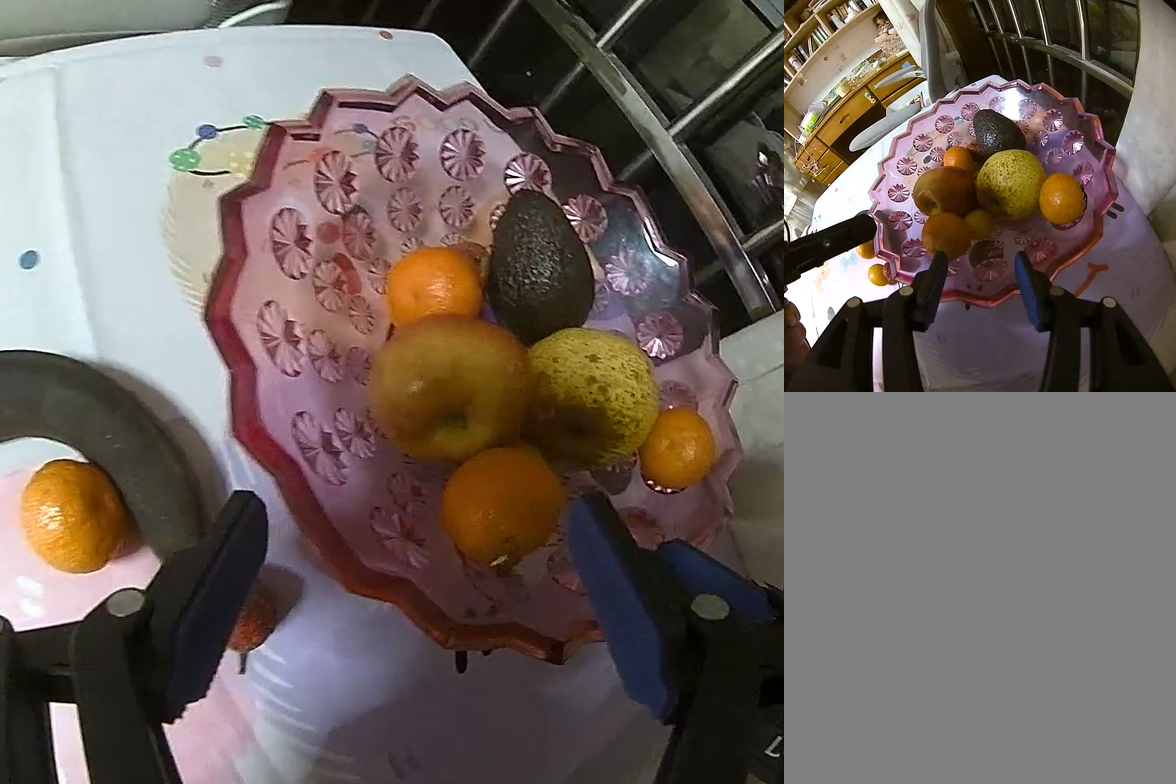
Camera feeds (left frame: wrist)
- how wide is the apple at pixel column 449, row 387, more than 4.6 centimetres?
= Yes
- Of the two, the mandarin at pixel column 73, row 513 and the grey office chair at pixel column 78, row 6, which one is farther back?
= grey office chair
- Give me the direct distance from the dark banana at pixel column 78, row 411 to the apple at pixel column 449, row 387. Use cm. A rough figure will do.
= 14
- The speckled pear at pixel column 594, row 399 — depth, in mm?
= 212
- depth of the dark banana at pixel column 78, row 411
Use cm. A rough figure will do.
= 16
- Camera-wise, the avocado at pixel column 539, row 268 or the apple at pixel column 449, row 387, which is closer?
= apple
